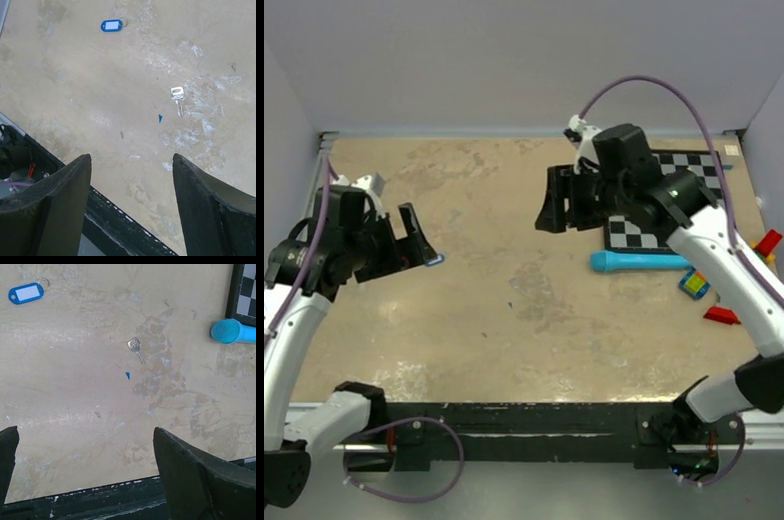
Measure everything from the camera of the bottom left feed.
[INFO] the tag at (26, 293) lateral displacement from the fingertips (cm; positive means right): -9.1
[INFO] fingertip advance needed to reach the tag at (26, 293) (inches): 9.3
